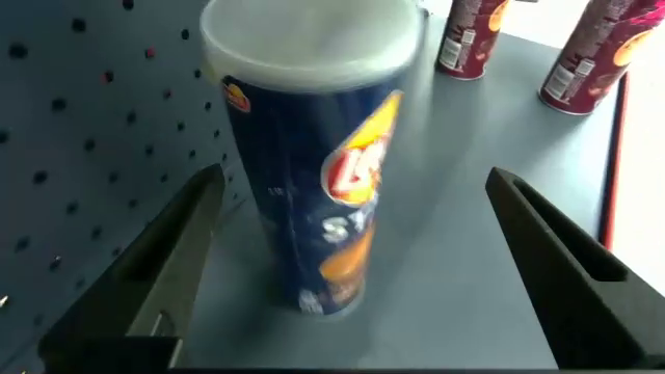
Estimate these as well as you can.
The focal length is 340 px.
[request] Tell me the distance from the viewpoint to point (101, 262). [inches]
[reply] 8.4 in
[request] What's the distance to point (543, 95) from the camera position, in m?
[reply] 0.417 m
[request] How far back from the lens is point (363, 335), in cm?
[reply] 24.4 cm
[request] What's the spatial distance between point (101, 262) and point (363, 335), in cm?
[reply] 18.0 cm
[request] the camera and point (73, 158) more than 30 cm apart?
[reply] No
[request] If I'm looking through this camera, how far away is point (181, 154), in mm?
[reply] 227 mm
